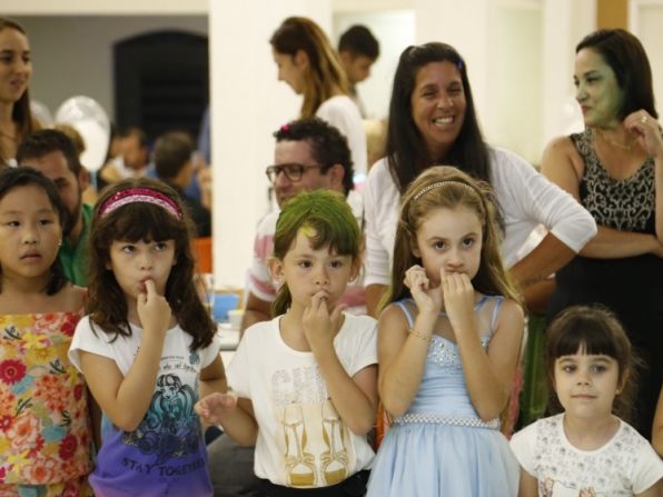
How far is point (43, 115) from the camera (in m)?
7.627
